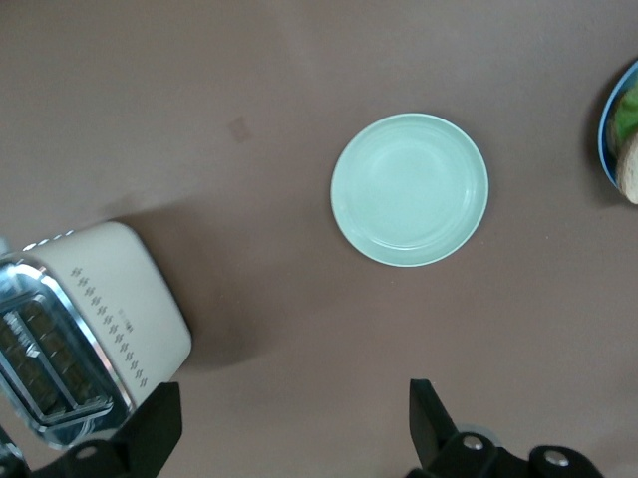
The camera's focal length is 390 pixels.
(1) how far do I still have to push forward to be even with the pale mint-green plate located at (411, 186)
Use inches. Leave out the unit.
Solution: 14
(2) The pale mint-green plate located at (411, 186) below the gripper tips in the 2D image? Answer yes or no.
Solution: no
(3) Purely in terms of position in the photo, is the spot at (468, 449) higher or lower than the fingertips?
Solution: lower
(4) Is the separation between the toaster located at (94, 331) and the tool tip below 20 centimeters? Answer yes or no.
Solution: no
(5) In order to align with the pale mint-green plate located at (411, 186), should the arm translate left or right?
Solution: right
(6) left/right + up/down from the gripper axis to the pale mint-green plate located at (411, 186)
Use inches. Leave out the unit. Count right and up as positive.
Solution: [5, 4]
